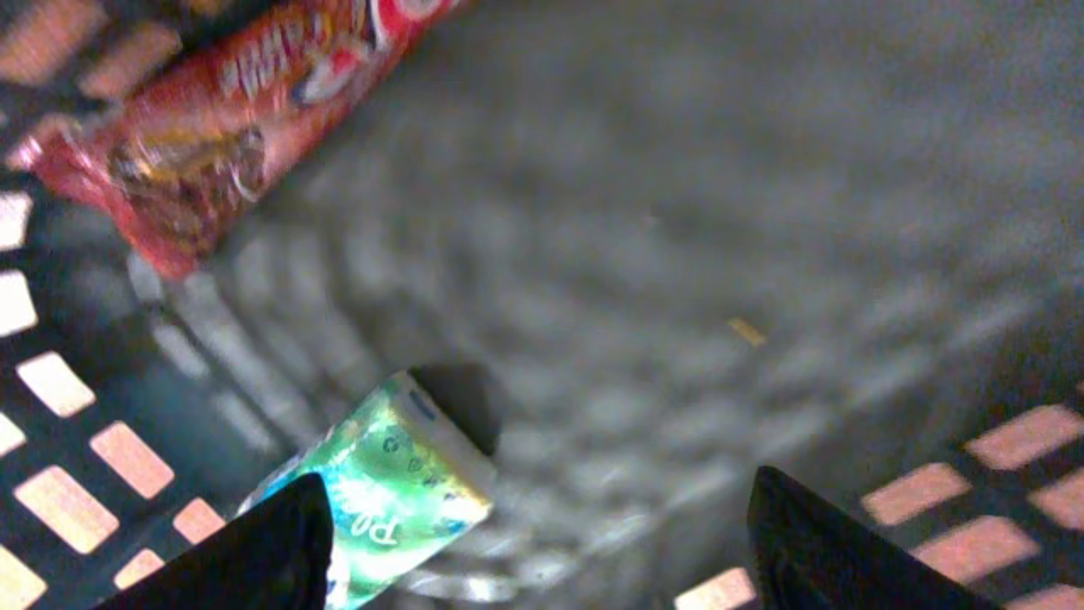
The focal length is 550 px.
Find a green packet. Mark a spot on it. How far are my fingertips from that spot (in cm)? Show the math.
Where the fingertips would meet: at (538, 501), depth ≈ 9.5 cm
Green packet: at (409, 475), depth ≈ 16.9 cm
Ahead = object depth - fingertip depth = 16.9 - 9.5 = 7.4 cm
Right of the fingertips ≈ -4.0 cm
Down from the fingertips ≈ 1.8 cm
Total distance = sqrt(ahead^2 + right^2 + down^2) = sqrt(7.4^2 + (-4.0)^2 + 1.8^2) = 8.6 cm
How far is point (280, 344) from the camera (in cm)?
19.0
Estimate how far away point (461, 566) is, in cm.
21.5
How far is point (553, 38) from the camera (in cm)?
15.8
